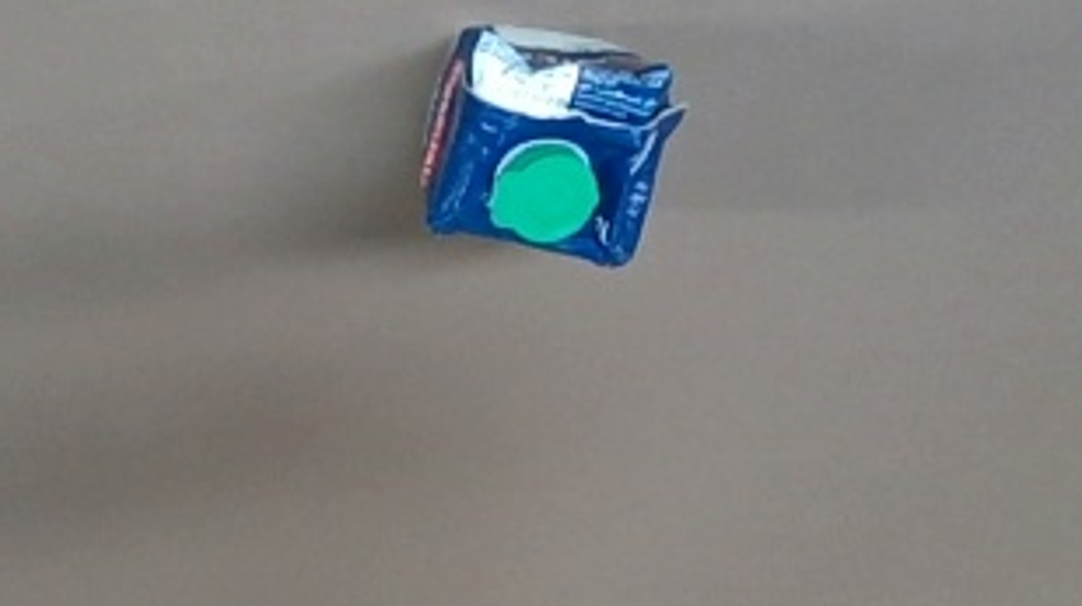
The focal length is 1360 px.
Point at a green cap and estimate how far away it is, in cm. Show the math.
Location: (548, 187)
Edge pixels: (491, 192), (597, 192)
Span in the image = 597 - 491 = 106 px
Real span ≈ 3.3 cm
Depth = focal length · real span / span in the image = 1360 · 3.3 / 106 = 42.3 cm
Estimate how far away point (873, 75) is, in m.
0.614
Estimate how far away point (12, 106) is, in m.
0.627
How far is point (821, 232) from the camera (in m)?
0.627
